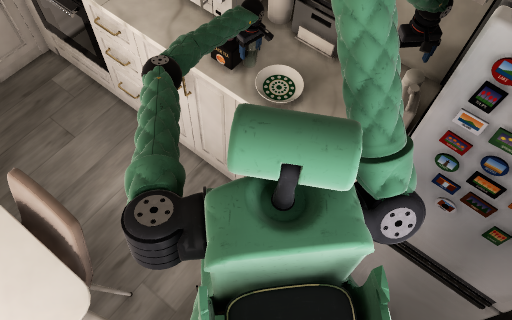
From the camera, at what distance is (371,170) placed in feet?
2.675

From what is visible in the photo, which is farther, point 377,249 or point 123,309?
point 123,309

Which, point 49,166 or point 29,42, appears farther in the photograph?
point 29,42

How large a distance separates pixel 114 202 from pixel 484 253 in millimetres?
1906

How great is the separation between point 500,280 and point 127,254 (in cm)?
176.2

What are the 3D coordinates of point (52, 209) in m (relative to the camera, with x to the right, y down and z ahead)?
(-0.709, 0.172, 1.494)

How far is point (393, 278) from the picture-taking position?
5.849ft

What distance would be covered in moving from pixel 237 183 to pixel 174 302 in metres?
1.637

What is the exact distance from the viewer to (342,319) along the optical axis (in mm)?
806

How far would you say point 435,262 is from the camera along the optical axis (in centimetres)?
148.1

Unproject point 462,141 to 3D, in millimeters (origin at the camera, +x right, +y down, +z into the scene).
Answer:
(488, -44, 1013)

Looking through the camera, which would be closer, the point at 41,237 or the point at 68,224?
the point at 68,224

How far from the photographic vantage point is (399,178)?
0.830 metres

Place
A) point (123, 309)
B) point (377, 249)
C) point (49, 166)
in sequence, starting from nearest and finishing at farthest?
point (377, 249)
point (123, 309)
point (49, 166)

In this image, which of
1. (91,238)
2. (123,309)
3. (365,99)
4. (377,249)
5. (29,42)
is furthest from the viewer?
(29,42)

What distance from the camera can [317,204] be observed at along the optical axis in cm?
75.9

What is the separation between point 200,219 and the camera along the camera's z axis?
0.824 metres

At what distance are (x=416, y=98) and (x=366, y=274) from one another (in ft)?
2.747

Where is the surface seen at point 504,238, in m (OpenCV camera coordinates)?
(0.671, 0.212, 1.159)

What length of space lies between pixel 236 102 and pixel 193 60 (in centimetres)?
54.4

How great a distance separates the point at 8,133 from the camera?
2655mm

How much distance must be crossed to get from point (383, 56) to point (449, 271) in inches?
40.06

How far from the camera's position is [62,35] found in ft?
8.686
